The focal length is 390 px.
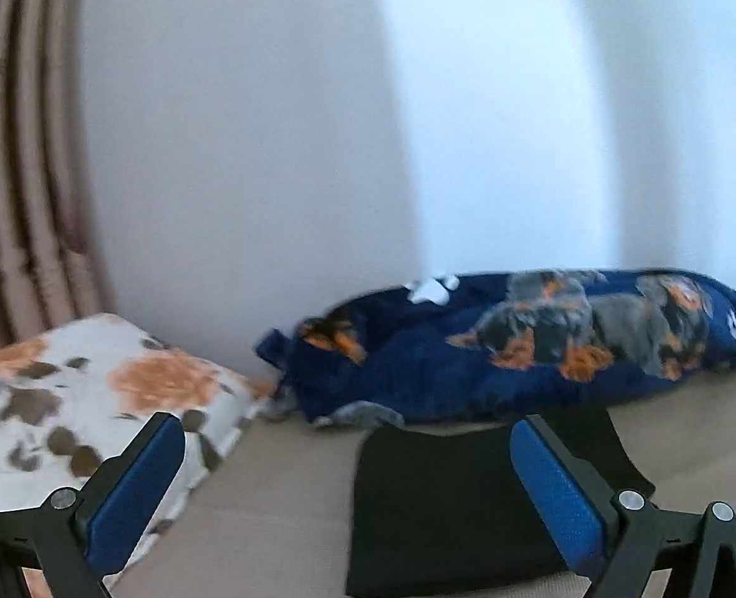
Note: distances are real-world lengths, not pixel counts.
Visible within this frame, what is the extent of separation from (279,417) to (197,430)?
0.138 m

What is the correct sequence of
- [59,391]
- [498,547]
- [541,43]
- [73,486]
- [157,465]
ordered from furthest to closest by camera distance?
[541,43] → [59,391] → [73,486] → [498,547] → [157,465]

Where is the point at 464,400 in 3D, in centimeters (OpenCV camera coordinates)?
(12.8, 13.3, 48.5)

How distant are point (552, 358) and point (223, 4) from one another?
2.722ft

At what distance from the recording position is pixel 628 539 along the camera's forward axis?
52 mm

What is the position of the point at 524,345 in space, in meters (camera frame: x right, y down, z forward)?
(0.210, 0.062, 0.487)

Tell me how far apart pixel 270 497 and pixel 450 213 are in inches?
19.30

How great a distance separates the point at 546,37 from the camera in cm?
48.0

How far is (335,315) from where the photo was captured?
602 mm

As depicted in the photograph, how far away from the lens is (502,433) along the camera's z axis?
0.404 meters

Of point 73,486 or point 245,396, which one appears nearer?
point 73,486

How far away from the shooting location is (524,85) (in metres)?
0.517

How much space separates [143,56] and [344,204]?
561 mm

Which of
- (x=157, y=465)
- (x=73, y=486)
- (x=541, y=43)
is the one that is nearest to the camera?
(x=157, y=465)

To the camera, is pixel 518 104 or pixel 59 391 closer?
pixel 59 391

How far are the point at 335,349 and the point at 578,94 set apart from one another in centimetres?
57.4

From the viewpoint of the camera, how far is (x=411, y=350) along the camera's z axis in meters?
0.531

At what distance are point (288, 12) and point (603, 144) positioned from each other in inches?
23.01

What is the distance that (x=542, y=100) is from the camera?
519 millimetres

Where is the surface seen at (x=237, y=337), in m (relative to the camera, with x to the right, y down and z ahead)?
(-0.262, 0.077, 0.740)

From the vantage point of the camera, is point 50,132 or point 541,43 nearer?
point 541,43

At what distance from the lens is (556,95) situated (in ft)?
1.678

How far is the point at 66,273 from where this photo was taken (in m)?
0.648
